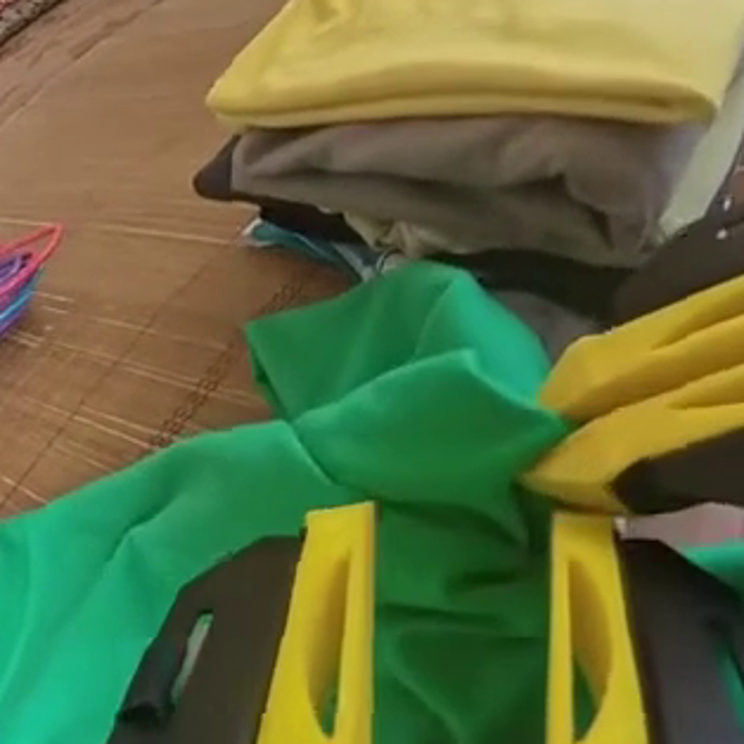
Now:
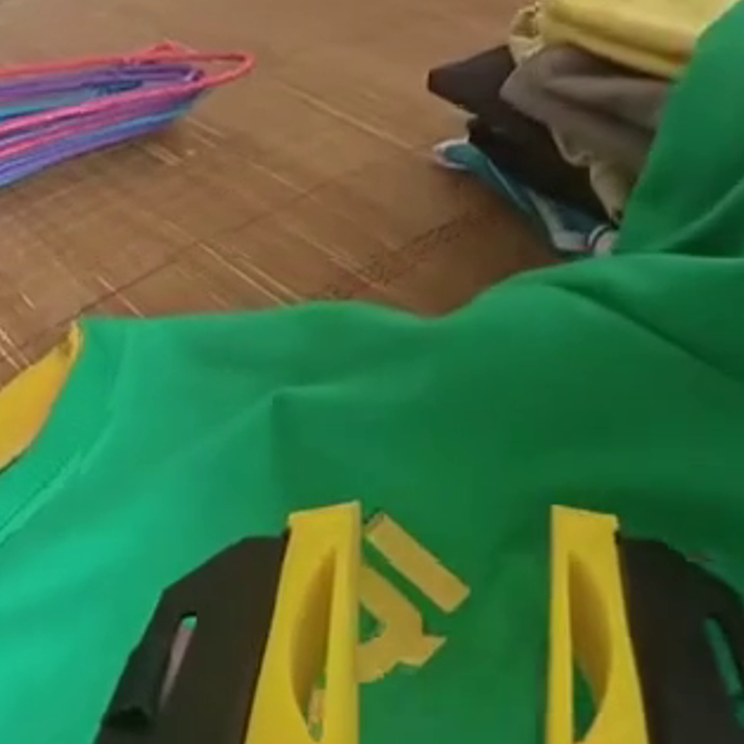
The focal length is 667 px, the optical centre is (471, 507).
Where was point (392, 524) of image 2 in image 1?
hidden
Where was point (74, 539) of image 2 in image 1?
[33, 707]
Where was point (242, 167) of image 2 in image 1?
[91, 325]
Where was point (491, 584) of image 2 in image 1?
hidden
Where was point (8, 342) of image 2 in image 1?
out of view
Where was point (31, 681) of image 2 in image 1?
out of view
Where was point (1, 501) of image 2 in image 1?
out of view
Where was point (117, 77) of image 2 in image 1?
out of view
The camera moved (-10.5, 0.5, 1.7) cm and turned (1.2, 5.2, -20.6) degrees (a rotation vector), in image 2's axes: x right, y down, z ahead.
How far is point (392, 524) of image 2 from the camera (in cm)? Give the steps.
Same point in image 1: hidden, so can't triangulate
Depth by eye ≈ 25.2 cm
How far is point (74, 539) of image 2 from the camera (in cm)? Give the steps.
Same point in image 1: (33, 707)
Lens distortion: too large to triangulate
Depth by eye ≈ 24.2 cm
